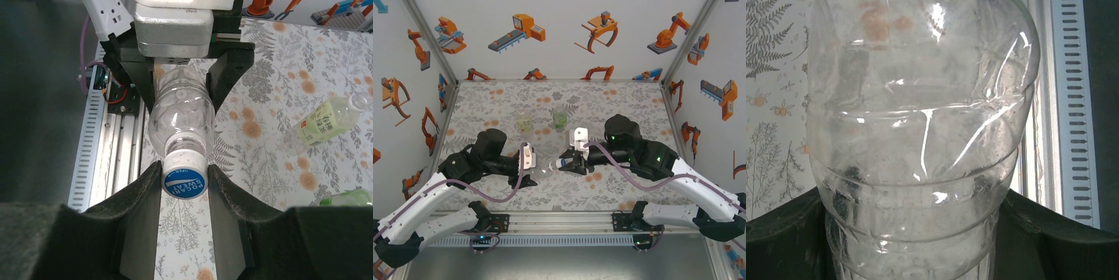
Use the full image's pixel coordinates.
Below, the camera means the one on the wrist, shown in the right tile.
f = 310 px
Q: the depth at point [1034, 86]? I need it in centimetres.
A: 39.2 centimetres from the camera.
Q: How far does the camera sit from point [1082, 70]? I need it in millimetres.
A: Around 391 millimetres.
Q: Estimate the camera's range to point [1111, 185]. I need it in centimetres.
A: Estimated at 37.1 centimetres.
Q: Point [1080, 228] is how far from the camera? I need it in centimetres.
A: 7.8 centimetres from the camera.
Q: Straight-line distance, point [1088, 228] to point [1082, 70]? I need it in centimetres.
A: Straight line: 36.3 centimetres.
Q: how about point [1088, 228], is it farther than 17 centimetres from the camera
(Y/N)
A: N
